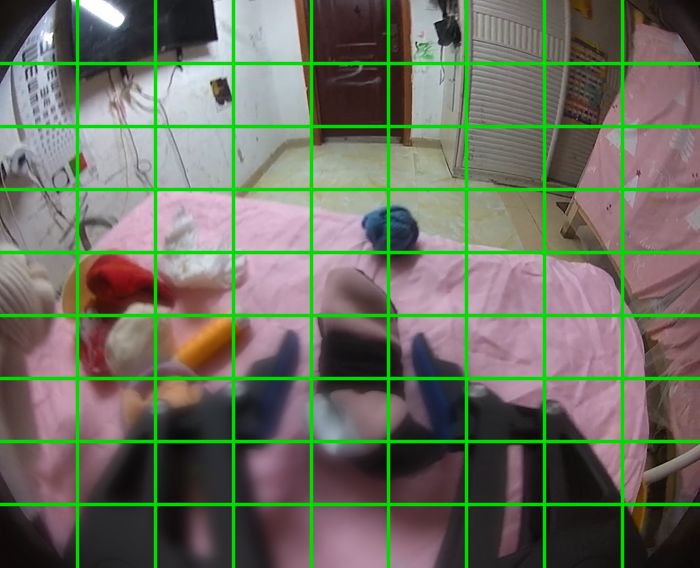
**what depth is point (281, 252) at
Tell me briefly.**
Along the camera's viewing axis, point (281, 252) is 19.4 cm out.

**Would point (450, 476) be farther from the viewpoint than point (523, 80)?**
no

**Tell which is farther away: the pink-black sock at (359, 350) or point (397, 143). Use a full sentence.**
From the camera's viewpoint, the farther of the pink-black sock at (359, 350) and point (397, 143) is point (397, 143).

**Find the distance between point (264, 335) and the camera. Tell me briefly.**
The camera is separated from point (264, 335) by 14.9 cm.

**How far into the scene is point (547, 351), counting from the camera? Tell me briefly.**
Point (547, 351) sits 12.1 cm from the camera.

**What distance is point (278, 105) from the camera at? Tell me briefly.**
The z-distance from the camera to point (278, 105) is 204.5 cm.

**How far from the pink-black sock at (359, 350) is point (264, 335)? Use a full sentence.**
distance from point (264, 335) to the pink-black sock at (359, 350) is roughly 7.2 cm

